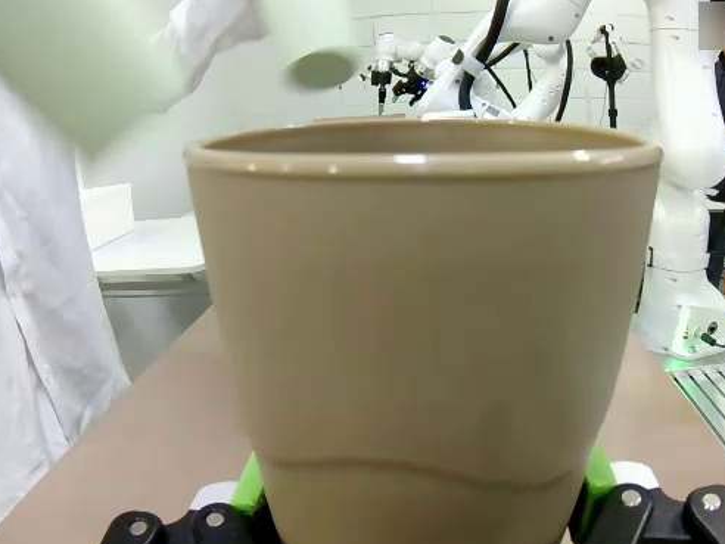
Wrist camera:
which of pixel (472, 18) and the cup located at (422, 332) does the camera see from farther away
pixel (472, 18)
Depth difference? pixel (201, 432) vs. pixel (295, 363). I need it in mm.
407
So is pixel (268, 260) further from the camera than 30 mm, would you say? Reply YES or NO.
YES
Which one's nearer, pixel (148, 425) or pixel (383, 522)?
pixel (383, 522)
